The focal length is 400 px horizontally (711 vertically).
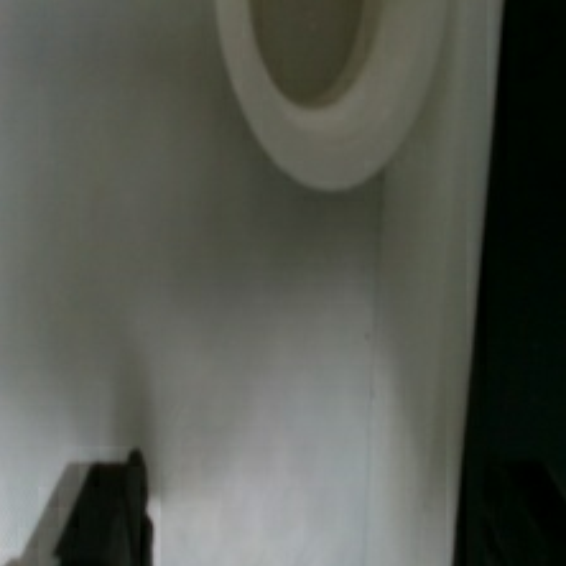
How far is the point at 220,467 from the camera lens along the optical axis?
0.100 metres

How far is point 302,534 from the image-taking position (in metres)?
0.106

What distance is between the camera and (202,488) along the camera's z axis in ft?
0.328

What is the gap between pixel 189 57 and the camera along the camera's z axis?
8.5cm

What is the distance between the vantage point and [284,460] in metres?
0.102

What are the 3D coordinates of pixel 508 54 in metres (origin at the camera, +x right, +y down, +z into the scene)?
(0.054, -0.031, 0.096)

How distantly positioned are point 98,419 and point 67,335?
1.3cm

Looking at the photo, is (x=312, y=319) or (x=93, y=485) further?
(x=312, y=319)

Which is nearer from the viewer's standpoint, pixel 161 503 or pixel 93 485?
pixel 93 485

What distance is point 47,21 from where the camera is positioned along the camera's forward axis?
8.0 cm

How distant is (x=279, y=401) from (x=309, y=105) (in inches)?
1.60

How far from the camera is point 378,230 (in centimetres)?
9.7

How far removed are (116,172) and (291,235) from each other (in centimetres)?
3.9

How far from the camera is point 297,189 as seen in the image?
0.092 metres

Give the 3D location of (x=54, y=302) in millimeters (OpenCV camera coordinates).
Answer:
(-50, 2, 88)

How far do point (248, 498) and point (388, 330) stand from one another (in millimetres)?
43

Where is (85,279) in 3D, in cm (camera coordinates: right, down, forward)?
(-4.3, 0.0, 8.9)

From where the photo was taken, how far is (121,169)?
3.39 inches

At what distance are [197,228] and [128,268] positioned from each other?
0.016m

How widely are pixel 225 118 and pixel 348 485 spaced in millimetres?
61
